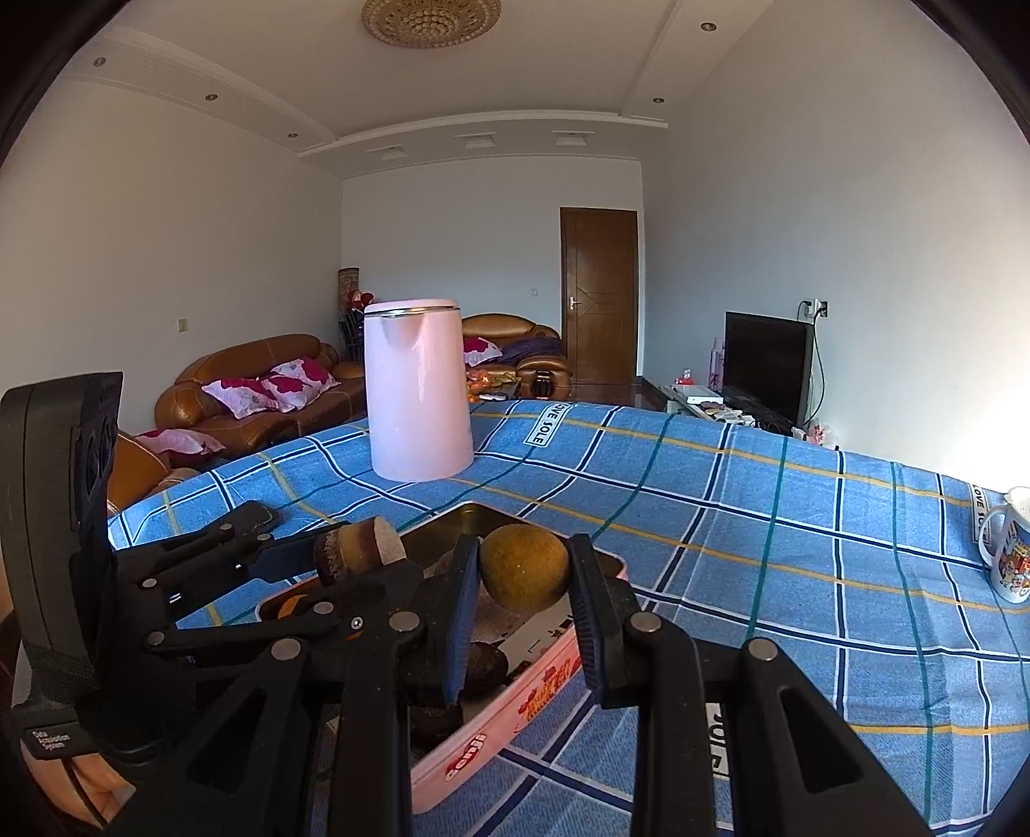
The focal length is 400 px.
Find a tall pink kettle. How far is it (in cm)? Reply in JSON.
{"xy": [420, 425], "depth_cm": 45.4}
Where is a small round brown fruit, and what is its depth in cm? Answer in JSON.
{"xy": [523, 564], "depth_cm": 10.2}
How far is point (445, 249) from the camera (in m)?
3.940
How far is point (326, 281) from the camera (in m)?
3.681
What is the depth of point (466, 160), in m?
3.591
